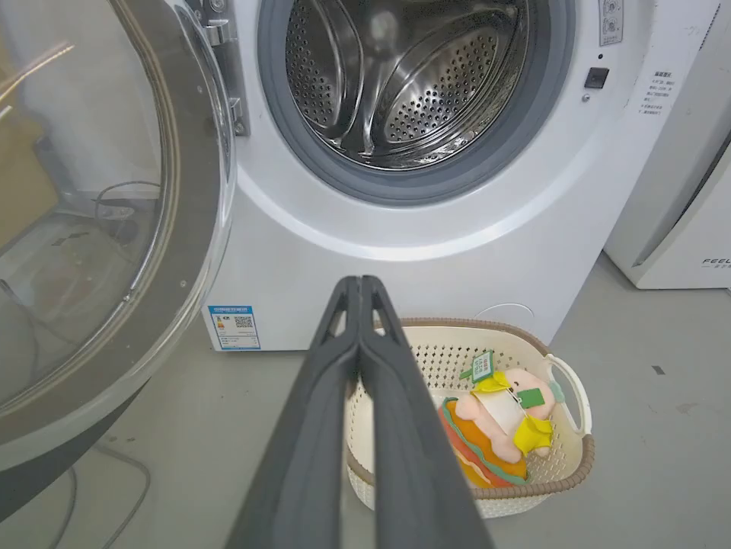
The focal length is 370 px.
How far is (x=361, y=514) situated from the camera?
49.3cm

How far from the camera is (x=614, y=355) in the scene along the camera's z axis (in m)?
0.716

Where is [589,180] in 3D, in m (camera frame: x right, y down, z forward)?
(0.286, -0.121, 0.468)

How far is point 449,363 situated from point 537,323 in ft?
0.597

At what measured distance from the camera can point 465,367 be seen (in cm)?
58.5

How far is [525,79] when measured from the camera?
1.396 ft

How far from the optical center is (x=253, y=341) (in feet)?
2.109

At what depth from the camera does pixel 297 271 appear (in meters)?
0.544

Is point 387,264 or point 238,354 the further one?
point 238,354

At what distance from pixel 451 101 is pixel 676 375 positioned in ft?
2.199

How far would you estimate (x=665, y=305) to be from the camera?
82.9cm

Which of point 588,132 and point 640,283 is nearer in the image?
point 588,132

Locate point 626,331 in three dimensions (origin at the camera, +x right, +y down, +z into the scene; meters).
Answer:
(0.543, 0.119, 0.766)

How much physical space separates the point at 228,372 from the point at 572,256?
0.596m

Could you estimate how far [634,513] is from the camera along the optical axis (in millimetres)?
500

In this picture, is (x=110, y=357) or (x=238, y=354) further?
(x=238, y=354)

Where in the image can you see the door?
(36, 228)

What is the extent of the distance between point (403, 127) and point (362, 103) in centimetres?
10.1
